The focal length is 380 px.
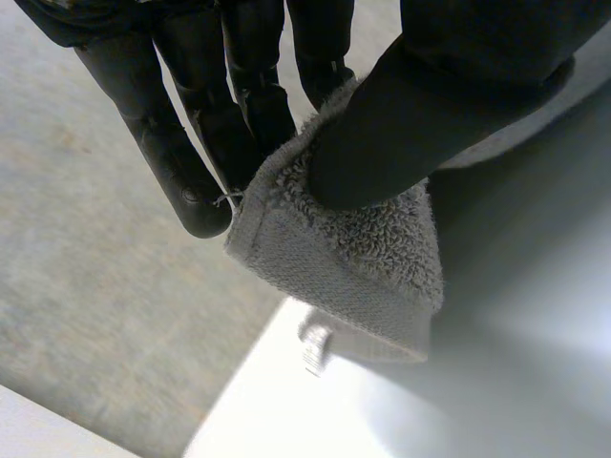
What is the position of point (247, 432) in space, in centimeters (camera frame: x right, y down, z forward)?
(-6.6, 22.5, 41.6)

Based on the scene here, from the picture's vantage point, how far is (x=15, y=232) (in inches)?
20.37

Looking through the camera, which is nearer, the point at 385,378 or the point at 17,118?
the point at 385,378

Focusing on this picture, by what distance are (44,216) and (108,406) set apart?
29.2cm

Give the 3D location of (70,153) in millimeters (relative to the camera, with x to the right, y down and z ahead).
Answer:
(-343, -115, 539)

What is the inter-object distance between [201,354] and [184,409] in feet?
0.285

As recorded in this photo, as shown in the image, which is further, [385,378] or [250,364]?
[250,364]

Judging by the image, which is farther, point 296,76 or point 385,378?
point 296,76

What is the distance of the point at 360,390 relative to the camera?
0.937ft

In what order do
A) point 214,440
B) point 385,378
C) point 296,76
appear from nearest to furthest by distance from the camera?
point 385,378
point 214,440
point 296,76

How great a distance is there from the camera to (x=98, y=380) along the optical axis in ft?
1.778

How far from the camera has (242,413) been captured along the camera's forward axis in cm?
46.5

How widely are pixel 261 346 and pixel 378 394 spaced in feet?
1.102

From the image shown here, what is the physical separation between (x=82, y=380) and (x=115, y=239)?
20.7 cm

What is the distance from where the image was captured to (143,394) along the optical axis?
0.558m

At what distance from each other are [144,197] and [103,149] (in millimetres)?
90

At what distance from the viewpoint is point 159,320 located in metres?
0.568

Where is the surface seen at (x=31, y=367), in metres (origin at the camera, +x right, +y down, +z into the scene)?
(-0.384, 0.190, 0.518)

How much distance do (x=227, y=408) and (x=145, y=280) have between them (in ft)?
0.734

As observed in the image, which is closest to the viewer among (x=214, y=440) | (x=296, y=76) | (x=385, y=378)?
(x=385, y=378)

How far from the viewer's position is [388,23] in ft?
2.283

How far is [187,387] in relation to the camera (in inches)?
22.67

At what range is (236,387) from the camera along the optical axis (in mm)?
550
